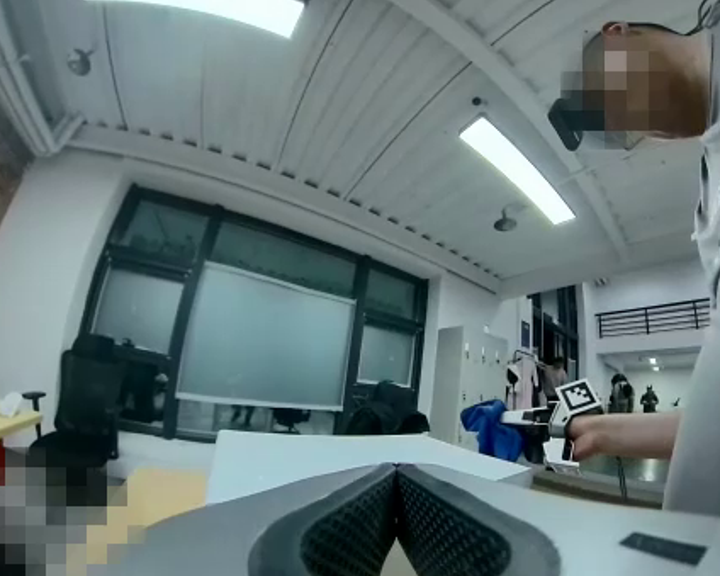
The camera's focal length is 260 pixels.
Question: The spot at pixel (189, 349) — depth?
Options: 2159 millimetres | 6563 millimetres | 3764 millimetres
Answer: 2159 millimetres

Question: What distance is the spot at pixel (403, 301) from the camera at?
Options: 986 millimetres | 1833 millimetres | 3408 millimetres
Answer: 3408 millimetres

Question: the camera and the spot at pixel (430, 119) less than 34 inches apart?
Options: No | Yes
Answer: No

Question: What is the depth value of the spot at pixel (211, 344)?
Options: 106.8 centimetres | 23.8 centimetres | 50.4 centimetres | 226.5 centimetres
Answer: 226.5 centimetres

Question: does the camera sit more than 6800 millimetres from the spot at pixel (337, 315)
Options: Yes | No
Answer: No

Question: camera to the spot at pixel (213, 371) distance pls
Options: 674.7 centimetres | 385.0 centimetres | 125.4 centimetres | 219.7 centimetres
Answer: 219.7 centimetres

